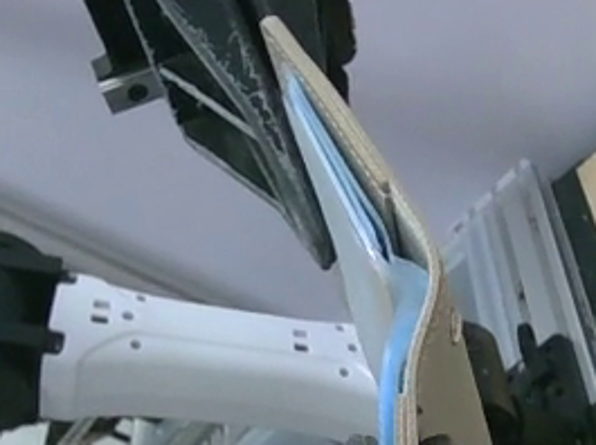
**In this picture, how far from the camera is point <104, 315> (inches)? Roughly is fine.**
Approximately 18 in.

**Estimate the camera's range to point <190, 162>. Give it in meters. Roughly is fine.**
That's 0.75 m.

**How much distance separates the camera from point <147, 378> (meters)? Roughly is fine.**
It's 0.45 m away.

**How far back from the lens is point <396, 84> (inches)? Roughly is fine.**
Around 28 in.

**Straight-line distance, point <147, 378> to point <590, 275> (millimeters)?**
My estimate is 349 mm.

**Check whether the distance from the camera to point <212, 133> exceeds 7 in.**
yes

